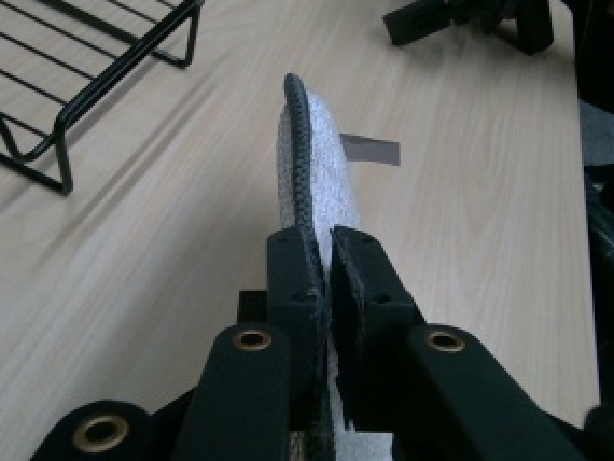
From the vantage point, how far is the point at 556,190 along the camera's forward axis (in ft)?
0.984

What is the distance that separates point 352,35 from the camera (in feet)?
1.088

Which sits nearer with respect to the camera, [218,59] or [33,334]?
[33,334]

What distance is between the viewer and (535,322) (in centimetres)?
23.3

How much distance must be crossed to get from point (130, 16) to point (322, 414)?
10.50 inches

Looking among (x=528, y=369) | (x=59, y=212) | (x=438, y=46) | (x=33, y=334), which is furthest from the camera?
(x=438, y=46)

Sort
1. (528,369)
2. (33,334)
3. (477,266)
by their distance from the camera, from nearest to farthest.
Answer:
(33,334), (528,369), (477,266)

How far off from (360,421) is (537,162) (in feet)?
0.914

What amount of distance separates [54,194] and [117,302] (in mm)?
56

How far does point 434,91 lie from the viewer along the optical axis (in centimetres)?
32.2

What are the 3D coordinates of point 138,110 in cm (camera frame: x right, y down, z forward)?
(-8.4, -6.0, 23.0)

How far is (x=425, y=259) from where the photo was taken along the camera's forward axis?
0.233m

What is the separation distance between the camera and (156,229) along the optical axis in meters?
0.195

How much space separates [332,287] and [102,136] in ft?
0.539

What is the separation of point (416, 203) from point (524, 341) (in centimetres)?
8.5

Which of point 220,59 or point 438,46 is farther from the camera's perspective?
point 438,46

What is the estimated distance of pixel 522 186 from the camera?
0.292 metres

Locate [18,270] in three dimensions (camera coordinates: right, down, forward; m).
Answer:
(-0.108, 0.015, 0.167)

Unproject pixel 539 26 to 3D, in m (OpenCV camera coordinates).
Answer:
(0.178, -0.156, 0.370)

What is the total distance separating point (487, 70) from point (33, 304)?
0.340 metres

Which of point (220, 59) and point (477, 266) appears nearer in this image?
point (477, 266)

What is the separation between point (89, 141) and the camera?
0.210m

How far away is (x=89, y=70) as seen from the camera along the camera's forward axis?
235 millimetres
